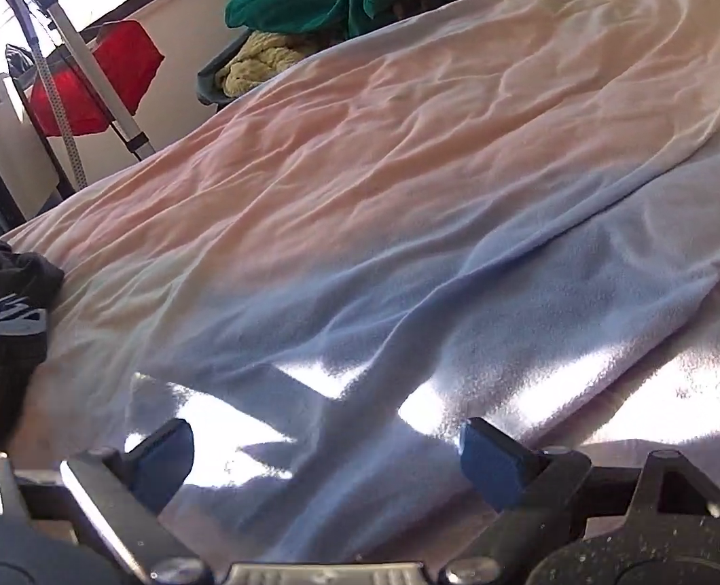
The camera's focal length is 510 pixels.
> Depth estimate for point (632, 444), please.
Estimated at 14.7 centimeters.
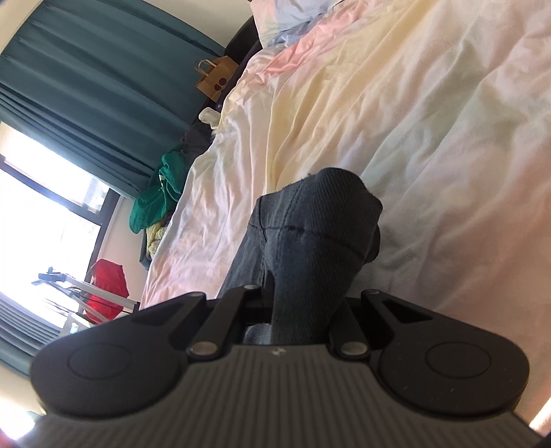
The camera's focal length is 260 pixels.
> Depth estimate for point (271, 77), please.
Estimated at 55.9 centimeters.
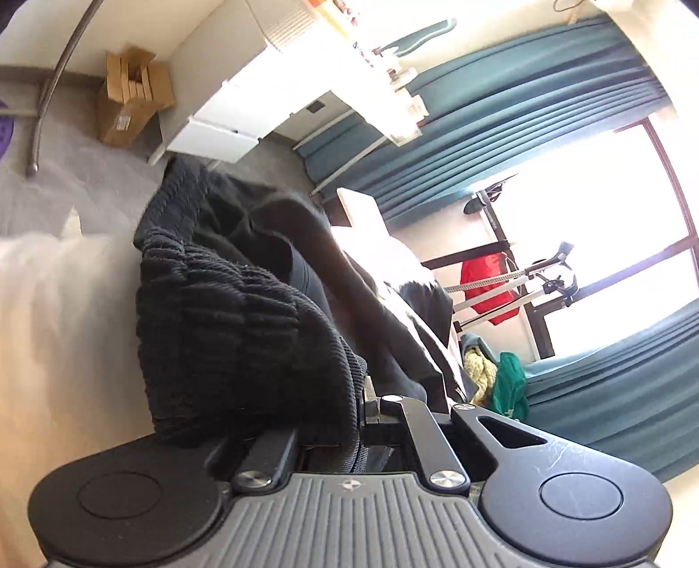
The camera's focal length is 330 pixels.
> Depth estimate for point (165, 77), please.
Estimated at 88.2 centimeters.
